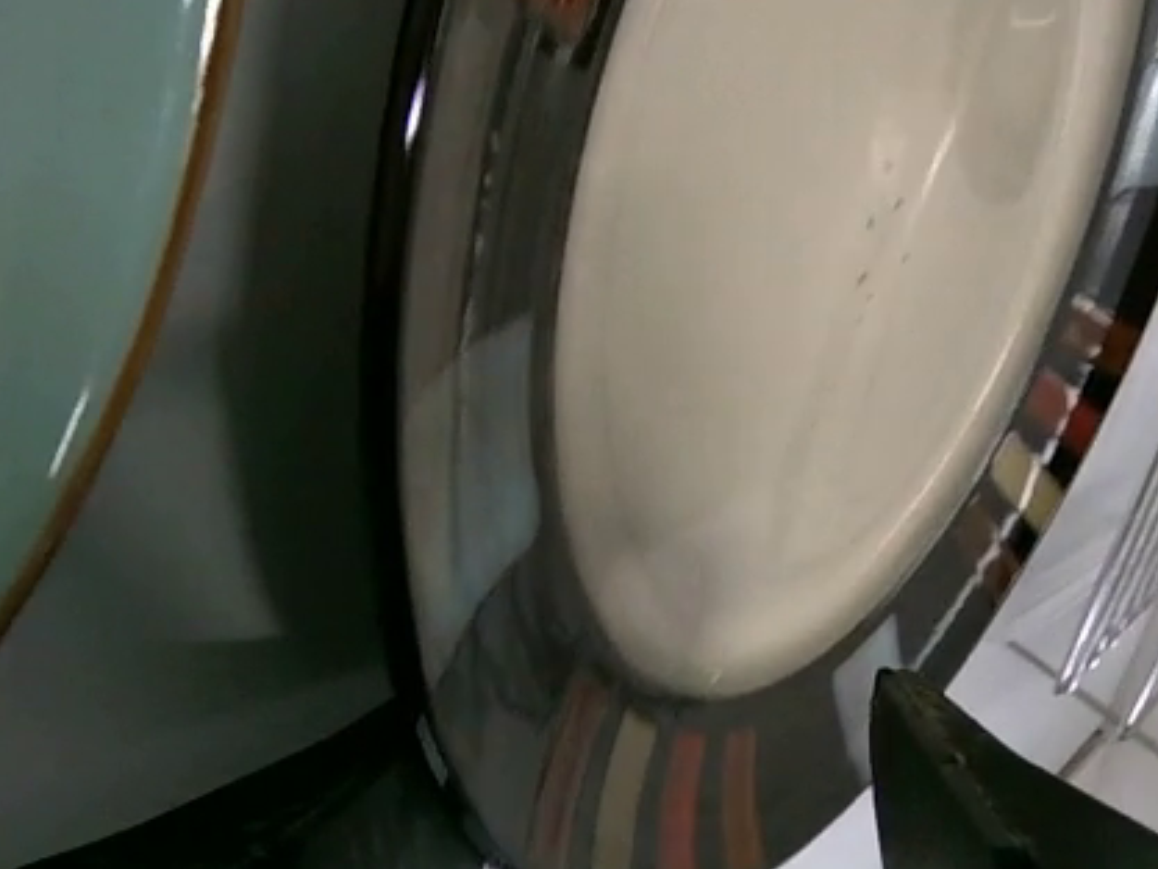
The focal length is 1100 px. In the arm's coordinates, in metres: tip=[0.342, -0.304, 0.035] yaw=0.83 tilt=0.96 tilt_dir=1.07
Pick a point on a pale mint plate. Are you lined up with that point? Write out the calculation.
Pale mint plate: pixel (34, 40)
Where the gripper would land if lowered vertically: (635, 661)
Error right in the image: about -0.050 m
Error up in the image: about 0.092 m
Image right, in the arm's axes = (cos(yaw), sin(yaw)) = (cos(0.83), sin(0.83)) = (0.675, 0.738)
Image up, in the arm's axes = (-sin(yaw), cos(yaw)) = (-0.738, 0.675)
Move = error right * image right + error up * image up = -0.050 * (0.675, 0.738) + 0.092 * (-0.738, 0.675) = (-0.102, 0.025) m
New position = tip + move = (0.342, -0.304) + (-0.102, 0.025) = (0.240, -0.279) m
Length of the move = sqrt((-0.102)^2 + 0.025^2) = 0.105 m
Lined up (within 0.02 m)? 0.105 >= 0.02, so no
